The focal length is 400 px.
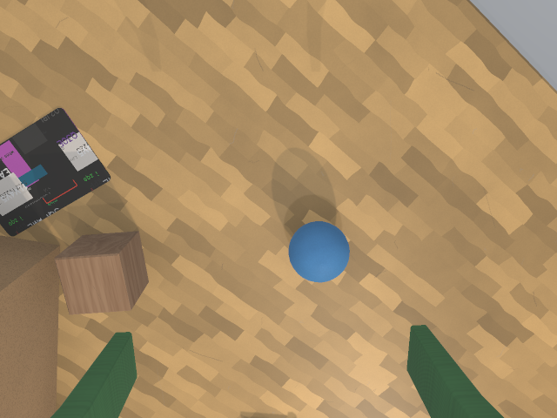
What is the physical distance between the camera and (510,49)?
0.245 metres

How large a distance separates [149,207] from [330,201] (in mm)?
124

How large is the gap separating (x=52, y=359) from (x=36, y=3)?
244 millimetres

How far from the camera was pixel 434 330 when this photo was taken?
30.6 cm

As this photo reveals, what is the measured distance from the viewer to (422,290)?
0.967ft

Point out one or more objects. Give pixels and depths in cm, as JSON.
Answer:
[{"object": "ball", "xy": [318, 252], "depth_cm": 24.3}, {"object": "block", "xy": [103, 273], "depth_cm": 24.5}, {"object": "card", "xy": [45, 171], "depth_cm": 26.5}]

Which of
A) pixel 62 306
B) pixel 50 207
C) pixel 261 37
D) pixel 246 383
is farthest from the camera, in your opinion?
pixel 246 383

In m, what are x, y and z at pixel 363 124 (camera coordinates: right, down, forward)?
(0.054, -0.054, 0.258)

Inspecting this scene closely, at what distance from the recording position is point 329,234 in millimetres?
248

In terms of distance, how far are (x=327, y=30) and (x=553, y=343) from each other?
0.945ft

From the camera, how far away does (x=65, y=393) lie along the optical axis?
321 millimetres

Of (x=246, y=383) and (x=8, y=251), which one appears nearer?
(x=8, y=251)

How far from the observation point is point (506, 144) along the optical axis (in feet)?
0.861

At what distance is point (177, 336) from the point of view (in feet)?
1.002

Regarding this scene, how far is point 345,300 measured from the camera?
297 mm

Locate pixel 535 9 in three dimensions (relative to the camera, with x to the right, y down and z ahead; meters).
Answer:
(0.408, -0.317, 0.637)

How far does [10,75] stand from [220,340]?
0.746 ft

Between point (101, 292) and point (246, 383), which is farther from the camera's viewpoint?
point (246, 383)
